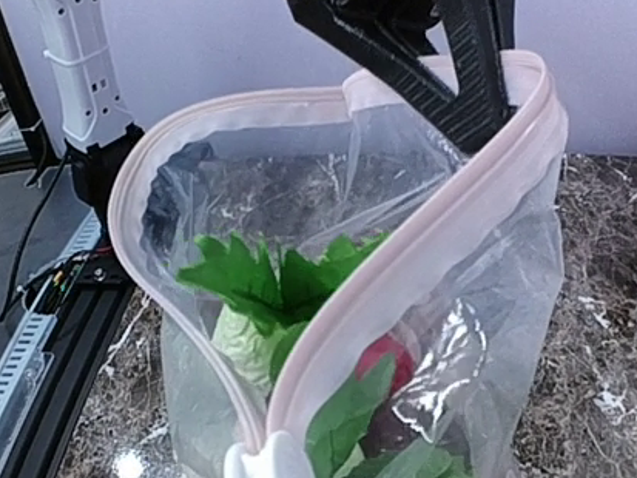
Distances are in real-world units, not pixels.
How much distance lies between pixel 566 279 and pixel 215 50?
0.523 m

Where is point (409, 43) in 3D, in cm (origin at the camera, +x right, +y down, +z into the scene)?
(2.9, -6.4, 16.3)

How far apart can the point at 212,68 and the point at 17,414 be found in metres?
0.505

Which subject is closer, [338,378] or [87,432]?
[338,378]

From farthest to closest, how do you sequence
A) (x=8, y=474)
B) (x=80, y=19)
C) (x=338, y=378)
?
1. (x=80, y=19)
2. (x=8, y=474)
3. (x=338, y=378)

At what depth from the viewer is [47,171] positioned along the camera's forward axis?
791mm

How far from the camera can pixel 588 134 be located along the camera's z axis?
27.20 inches

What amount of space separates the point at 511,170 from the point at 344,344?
4.9cm

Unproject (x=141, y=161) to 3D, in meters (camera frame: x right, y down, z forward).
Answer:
(-0.061, -0.028, 0.176)

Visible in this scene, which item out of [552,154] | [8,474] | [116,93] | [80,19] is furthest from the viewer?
[116,93]

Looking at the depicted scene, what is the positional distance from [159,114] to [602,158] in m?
0.636

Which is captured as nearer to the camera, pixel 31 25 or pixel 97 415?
pixel 97 415

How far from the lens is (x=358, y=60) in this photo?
15.7 cm

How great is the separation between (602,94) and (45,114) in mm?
835

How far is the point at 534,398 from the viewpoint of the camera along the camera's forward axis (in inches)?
15.36

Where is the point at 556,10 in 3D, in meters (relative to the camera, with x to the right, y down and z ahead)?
(0.304, -0.300, 0.595)

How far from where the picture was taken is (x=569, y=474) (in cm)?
33.3

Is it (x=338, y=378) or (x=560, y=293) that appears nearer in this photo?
(x=338, y=378)

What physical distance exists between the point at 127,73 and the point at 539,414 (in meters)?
0.674

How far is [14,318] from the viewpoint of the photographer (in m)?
0.527

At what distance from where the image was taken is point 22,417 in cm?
41.8

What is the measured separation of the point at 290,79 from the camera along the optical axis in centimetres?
70.0

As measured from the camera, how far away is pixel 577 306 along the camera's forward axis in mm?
460
